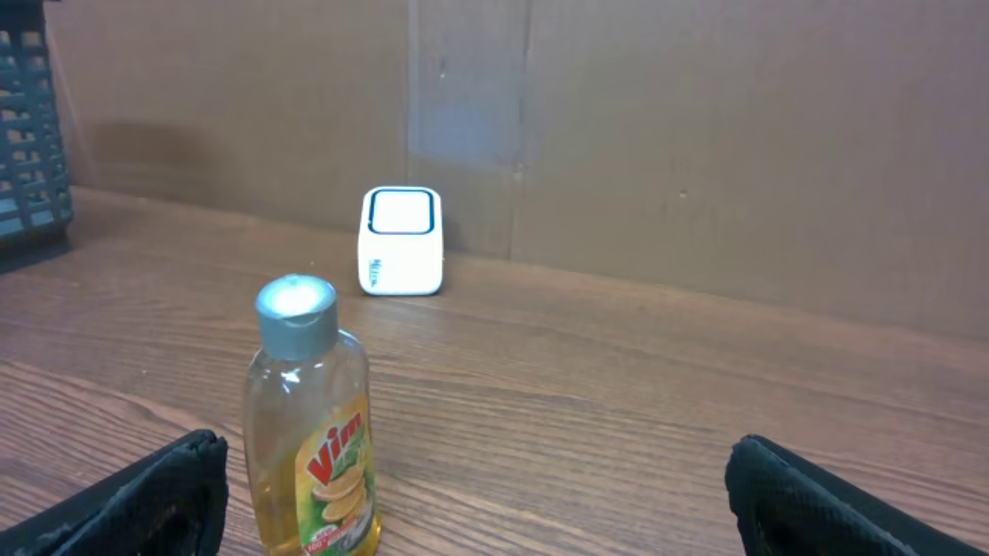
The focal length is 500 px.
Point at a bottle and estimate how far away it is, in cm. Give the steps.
Pixel: (306, 417)
Edges: (245, 421), (368, 411)
Apparent size = √((368 − 245)² + (421 − 411)²) = 123 px
True size ≈ 5.3 cm
Distance from the camera = focal length × true size ÷ apparent size = 500 × 5.3 ÷ 123 = 21.5 cm
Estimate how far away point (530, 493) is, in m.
0.319
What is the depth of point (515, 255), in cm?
65.9
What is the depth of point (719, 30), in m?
0.495
